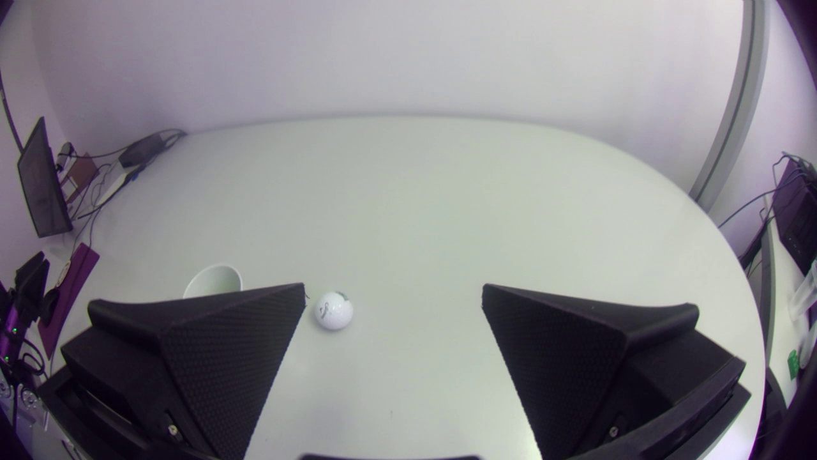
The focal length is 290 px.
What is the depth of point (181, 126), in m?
0.819
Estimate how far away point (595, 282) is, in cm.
31.2
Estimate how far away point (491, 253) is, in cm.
37.0
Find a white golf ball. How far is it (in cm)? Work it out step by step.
Location: (333, 305)
Endpoints: (320, 297), (347, 324)
Apparent span = sqrt((347 - 320)**2 + (324 - 297)**2) = 38 px
True span ~ 4.1 cm
Depth = focal length * true span / apparent span = 290 * 4.1 / 38 = 31.3 cm
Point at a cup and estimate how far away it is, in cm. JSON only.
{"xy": [217, 280], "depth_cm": 26.9}
